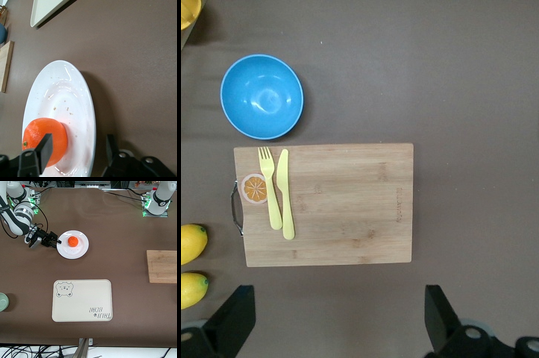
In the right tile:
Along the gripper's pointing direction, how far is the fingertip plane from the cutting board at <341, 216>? I'd say 39.4 cm.
